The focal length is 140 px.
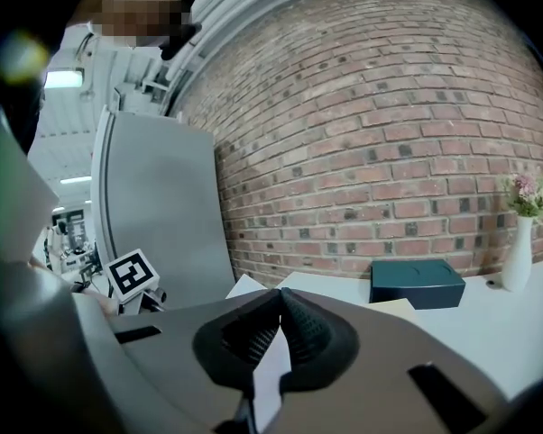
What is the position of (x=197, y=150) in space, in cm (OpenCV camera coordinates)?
(-38.4, -34.0, 62.2)

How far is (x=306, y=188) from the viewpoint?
497mm

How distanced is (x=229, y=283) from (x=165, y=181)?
24.28 inches

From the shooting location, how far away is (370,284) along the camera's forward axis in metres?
0.357

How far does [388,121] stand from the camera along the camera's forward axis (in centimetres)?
29.4

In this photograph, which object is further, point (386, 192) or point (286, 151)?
point (286, 151)

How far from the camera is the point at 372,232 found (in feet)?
1.239

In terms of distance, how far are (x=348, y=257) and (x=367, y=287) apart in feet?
0.398

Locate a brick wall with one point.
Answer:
(396, 124)

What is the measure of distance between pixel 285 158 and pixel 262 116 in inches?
10.34

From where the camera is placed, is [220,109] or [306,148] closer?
[306,148]

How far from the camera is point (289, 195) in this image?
1.783 ft

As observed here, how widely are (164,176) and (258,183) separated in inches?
16.57

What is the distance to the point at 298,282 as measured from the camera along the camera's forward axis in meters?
0.487

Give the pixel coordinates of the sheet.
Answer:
(271, 372)

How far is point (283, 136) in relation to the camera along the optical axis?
0.520 m

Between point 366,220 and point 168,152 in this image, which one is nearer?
point 366,220

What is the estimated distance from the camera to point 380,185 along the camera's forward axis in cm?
34.7

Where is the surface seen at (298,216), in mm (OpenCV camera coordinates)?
(105, -2, 533)
